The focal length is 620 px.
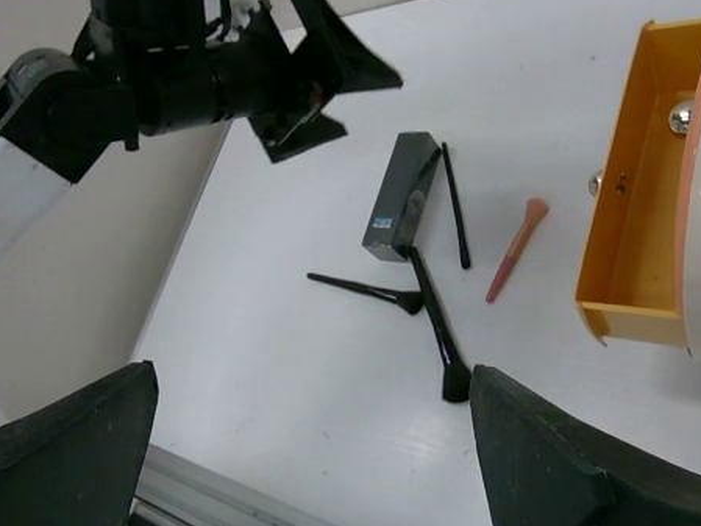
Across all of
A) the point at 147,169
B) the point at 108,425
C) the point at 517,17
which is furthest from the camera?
the point at 147,169

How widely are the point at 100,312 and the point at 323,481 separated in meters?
0.478

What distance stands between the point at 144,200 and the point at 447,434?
62.9 cm

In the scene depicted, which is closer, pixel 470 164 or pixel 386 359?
pixel 386 359

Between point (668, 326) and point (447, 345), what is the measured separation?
26.9 cm

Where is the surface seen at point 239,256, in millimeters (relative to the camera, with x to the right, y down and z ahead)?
(-157, -8, 866)

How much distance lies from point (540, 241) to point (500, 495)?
526 mm

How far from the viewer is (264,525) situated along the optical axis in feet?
2.152

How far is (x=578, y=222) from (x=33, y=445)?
58.3cm

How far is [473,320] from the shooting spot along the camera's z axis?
61.9 cm

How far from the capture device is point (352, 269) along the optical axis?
2.425 ft

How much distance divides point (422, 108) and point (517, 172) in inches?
7.04

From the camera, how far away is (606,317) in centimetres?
38.9

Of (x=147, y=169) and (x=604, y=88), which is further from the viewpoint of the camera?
(x=147, y=169)

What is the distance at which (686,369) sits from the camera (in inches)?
19.46

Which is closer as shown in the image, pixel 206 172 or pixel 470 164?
pixel 470 164

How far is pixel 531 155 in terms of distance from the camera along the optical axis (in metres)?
0.666

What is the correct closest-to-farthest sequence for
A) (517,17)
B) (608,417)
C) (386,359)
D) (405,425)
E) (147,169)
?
(608,417)
(405,425)
(386,359)
(517,17)
(147,169)

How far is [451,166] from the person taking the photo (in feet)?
2.361

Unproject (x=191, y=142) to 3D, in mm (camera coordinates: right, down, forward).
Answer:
(-267, -200, 1030)

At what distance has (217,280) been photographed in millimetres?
872

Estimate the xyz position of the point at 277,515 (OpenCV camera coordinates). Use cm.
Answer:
(-8.0, 27.6, 65.1)

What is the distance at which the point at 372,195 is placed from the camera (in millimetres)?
772
